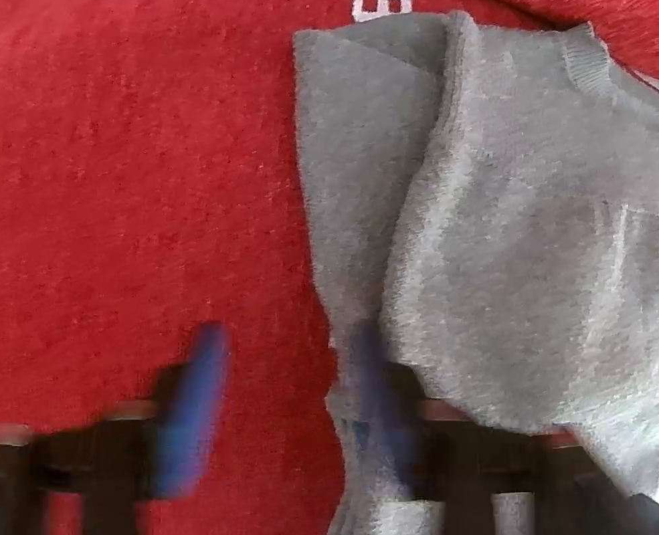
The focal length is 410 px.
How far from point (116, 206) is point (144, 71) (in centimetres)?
6.2

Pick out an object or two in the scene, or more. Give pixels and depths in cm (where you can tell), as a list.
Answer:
- red blanket (51, 203): 14.0 cm
- grey sweater (553, 203)

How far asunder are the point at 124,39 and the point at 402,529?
0.788ft

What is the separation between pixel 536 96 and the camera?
0.693ft

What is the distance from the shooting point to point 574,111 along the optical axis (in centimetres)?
21.8

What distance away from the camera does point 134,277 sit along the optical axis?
147 millimetres

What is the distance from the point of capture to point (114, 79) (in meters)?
0.147

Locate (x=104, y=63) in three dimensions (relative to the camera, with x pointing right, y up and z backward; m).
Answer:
(-0.100, 0.090, -0.146)

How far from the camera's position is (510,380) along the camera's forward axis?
16.1 cm

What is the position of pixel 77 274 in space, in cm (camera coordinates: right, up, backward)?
(-10.0, -0.5, -14.2)

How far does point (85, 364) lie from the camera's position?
141 mm

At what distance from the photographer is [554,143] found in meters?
0.206

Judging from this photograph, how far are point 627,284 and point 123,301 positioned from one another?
0.840 feet

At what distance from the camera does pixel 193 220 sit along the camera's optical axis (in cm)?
15.3

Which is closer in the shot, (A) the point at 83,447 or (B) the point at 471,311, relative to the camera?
(A) the point at 83,447

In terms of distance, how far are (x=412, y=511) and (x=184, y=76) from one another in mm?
202

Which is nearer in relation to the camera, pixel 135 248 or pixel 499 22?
pixel 135 248
